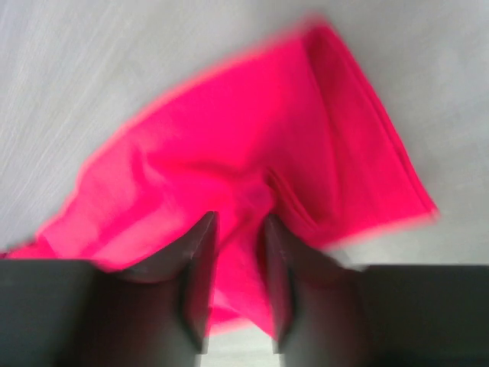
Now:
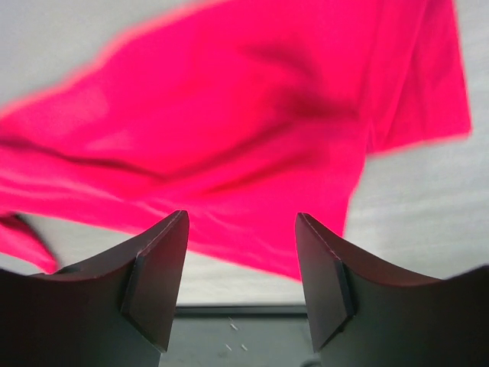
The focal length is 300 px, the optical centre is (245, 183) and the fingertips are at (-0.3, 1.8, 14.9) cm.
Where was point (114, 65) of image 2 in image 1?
[84, 191]
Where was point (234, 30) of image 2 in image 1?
[158, 146]
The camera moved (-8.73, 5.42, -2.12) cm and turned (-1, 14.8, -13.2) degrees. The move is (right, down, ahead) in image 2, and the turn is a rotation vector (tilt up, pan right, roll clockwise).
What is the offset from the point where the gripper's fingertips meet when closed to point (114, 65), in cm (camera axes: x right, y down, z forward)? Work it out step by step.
Match in image 1: (84, 191)
Lens distortion: small
Without the rotation = (84, 191) rotated by (1, -14.8, 13.2) degrees = (-31, 132)
Parallax in x = -31 − 114 = -145 px
Pixels from centre = -31 − 245 = -276 px
Depth = (focal length × move right − pixels from centre × move ahead) ÷ parallax = (300 × (-8.73) − (-276) × (-2.12)) ÷ (-145) = (-2619 − 585.12) ÷ (-145) = -3204.12 ÷ (-145) = 22.1 cm
Right of the camera ≈ -9.8 cm
Down from the camera ≈ -8.8 cm
From the fingertips = (right, down, depth) − fingertips = (-9.8, -8.8, 22.1) − (-0.3, 1.8, 14.9) = (-9.5, -10.6, 7.2) cm
Between the fingers? no
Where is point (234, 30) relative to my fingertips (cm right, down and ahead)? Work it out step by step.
Match in image 1: (158, 146)
Lens distortion: small
Without the rotation = (158, 146) rotated by (1, -14.8, 13.2) degrees = (79, 105)
Parallax in x = 79 − 234 = -155 px
Pixels from centre = 79 − 245 = -166 px
Depth = (focal length × move right − pixels from centre × move ahead) ÷ parallax = (300 × (-8.73) − (-166) × (-2.12)) ÷ (-155) = (-2619 − 351.92) ÷ (-155) = -2970.92 ÷ (-155) = 19.2 cm
Right of the camera = (x − centre x) × depth ÷ focal length = (234 − 245) × 19.2 ÷ 300 = -0.7 cm
Down from the camera = (y − centre y) × depth ÷ focal length = (30 − 183) × 19.2 ÷ 300 = -9.8 cm
From the fingertips = (right, down, depth) − fingertips = (-0.7, -9.8, 19.2) − (-0.3, 1.8, 14.9) = (-0.4, -11.6, 4.3) cm
Between the fingers? no
